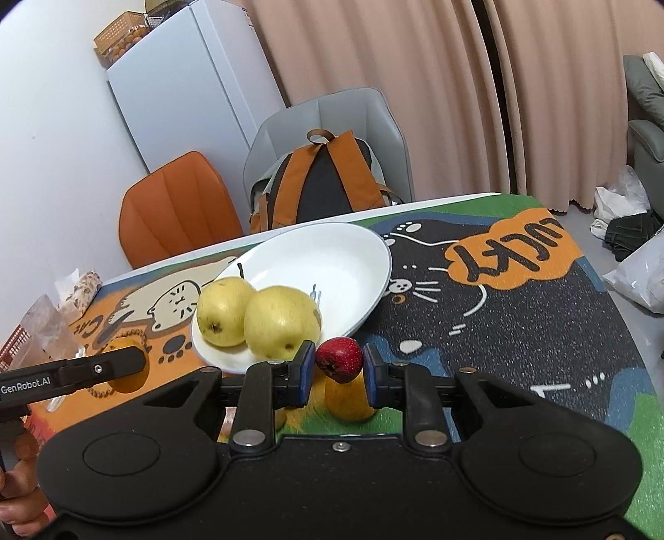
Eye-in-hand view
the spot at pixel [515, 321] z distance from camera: 8.4 in
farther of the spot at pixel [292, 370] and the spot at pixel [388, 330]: the spot at pixel [388, 330]
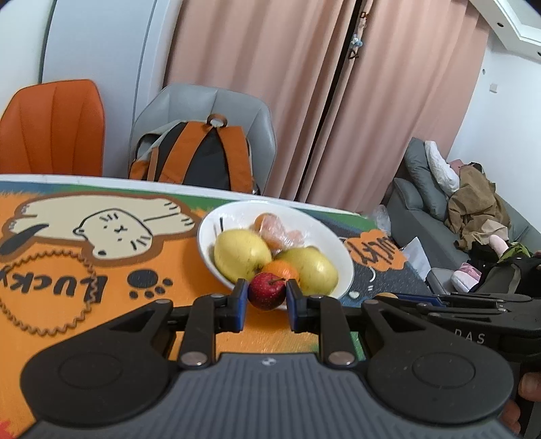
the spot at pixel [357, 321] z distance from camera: 3.7 in
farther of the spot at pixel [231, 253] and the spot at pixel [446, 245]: the spot at pixel [446, 245]
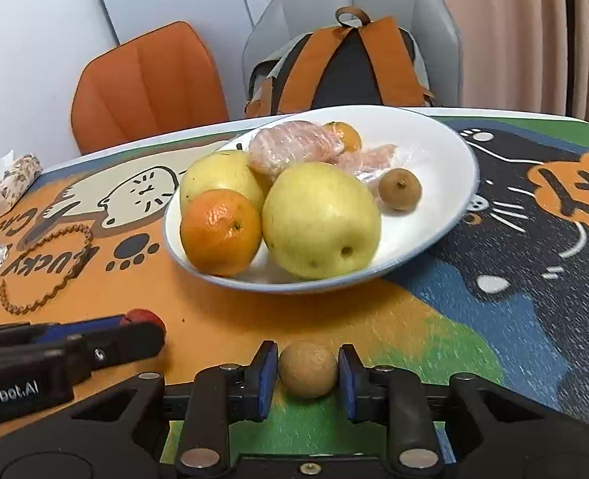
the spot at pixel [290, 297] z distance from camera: 8.2 in
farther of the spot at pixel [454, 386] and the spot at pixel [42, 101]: the spot at pixel [42, 101]
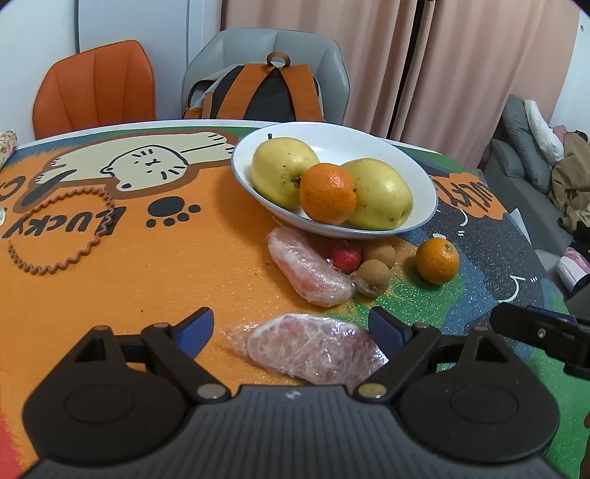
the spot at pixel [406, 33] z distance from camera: 39.1 in
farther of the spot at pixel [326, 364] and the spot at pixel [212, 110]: the spot at pixel [212, 110]
